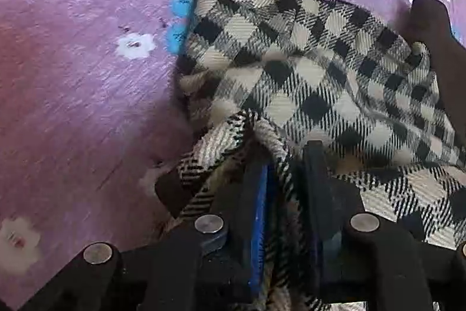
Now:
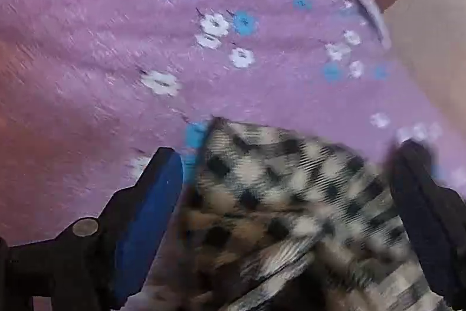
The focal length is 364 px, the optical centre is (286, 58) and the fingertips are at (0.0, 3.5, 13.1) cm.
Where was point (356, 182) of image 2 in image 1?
[365, 36]
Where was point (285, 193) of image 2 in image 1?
[287, 50]
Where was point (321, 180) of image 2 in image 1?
[327, 37]
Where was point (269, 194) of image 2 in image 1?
[270, 51]
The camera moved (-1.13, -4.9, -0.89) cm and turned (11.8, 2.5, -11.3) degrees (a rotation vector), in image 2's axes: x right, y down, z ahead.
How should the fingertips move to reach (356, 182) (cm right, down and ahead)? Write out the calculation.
Match in image 1: (365, 36)
Lens distortion: too large to triangulate
Depth by eye: about 27.3 cm
Right of the camera: about 5.5 cm
Down from the camera: about 9.7 cm
Offset = (right, down, depth) - fingertips = (5.5, 9.7, 27.3) - (0.0, 3.5, 13.1) = (5.5, 6.2, 14.2) cm
Would closing now pinch that exact spot? no
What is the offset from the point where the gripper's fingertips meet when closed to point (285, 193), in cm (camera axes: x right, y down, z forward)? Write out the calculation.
Match in image 1: (287, 50)
Lens distortion: too large to triangulate
Depth by eye: about 22.6 cm
Right of the camera: about -0.1 cm
Down from the camera: about 8.8 cm
Offset = (right, down, depth) - fingertips = (-0.1, 8.8, 22.6) - (0.0, 3.5, 13.1) = (-0.1, 5.3, 9.5) cm
Would closing now pinch that exact spot? no
